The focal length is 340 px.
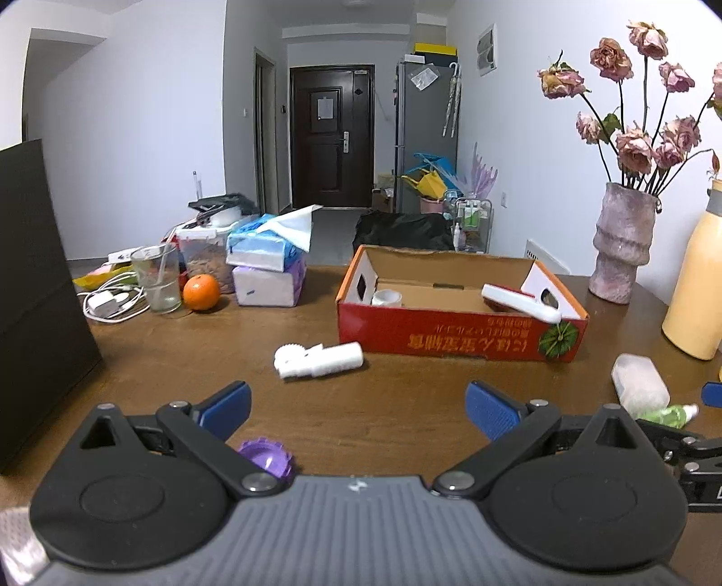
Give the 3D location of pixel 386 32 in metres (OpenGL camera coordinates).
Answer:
(0.355, 3.597, -3.453)

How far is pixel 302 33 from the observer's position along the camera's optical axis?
3453mm

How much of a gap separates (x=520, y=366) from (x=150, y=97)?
3248 millimetres

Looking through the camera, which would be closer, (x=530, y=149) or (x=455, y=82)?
(x=530, y=149)

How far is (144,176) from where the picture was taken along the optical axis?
243.9 centimetres

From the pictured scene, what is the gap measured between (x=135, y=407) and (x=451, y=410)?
1.187 feet

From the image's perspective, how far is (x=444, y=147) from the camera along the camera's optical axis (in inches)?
111.45

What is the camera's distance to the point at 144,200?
2.542m

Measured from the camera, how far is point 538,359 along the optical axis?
403mm

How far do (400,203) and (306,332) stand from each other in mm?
2835

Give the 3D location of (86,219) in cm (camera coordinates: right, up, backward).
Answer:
(-283.2, 84.2, -258.1)

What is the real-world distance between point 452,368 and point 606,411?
1.076ft

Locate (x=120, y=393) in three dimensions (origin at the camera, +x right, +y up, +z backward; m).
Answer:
(-0.300, -0.116, -0.334)

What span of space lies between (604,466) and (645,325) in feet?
2.182

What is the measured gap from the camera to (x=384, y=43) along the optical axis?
3.678 m

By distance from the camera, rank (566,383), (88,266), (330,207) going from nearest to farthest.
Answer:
1. (566,383)
2. (88,266)
3. (330,207)

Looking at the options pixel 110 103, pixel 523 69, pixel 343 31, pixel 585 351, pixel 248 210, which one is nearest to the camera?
pixel 585 351

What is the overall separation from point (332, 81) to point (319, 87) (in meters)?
0.208

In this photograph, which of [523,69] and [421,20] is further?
[421,20]

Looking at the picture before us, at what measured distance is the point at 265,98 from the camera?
3.484m

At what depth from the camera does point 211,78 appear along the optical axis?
2.117 m

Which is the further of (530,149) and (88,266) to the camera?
(88,266)

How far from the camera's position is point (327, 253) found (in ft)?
10.041
